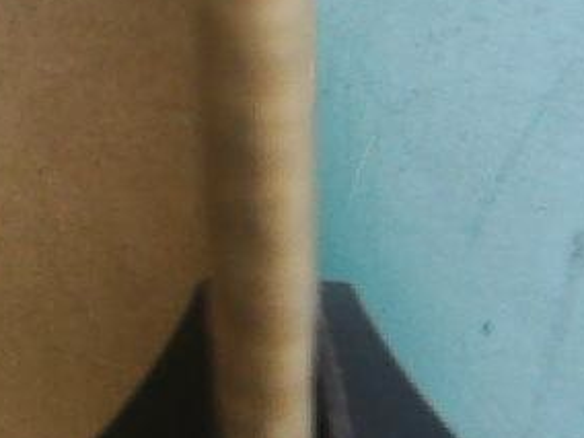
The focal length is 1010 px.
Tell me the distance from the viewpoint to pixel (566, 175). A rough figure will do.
328 mm.
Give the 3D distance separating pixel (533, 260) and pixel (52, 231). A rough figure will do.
198 mm.
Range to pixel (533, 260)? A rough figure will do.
327 mm.
